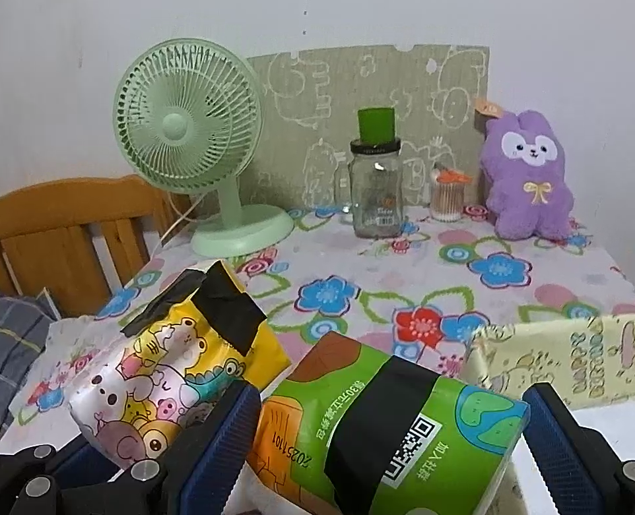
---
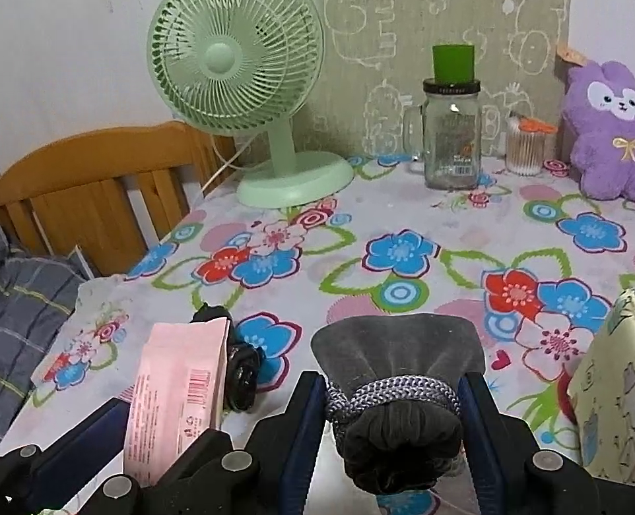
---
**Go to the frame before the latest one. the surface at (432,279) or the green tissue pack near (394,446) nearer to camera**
the green tissue pack near (394,446)

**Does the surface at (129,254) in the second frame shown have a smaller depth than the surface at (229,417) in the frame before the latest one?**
no

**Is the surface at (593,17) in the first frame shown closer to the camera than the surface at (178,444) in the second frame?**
no

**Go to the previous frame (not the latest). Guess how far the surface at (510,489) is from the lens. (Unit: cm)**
13.7 cm

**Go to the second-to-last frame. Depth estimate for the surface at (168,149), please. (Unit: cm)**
49.5 cm

